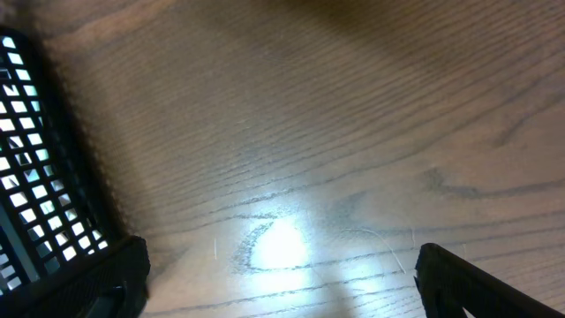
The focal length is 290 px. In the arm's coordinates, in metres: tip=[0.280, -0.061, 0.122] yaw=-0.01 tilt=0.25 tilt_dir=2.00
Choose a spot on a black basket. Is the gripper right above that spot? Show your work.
Black basket: pixel (86, 246)
Spot straight below the gripper: (299, 168)
Error right in the image ~ -0.162 m
Error up in the image ~ -0.061 m
Image right, in the arm's axes = (cos(yaw), sin(yaw)) = (cos(-0.01), sin(-0.01)) = (1.000, -0.010)
Image up, in the arm's axes = (-sin(yaw), cos(yaw)) = (0.010, 1.000)
Move = error right * image right + error up * image up = -0.162 * (1.000, -0.010) + (-0.061) * (0.010, 1.000) = (-0.163, -0.059) m
Goal = tip + move = (0.280, -0.061) + (-0.163, -0.059) = (0.117, -0.120) m
Length of the move = sqrt((-0.163)**2 + (-0.059)**2) = 0.173 m
Lined up (within 0.02 m)? 0.173 >= 0.02, so no
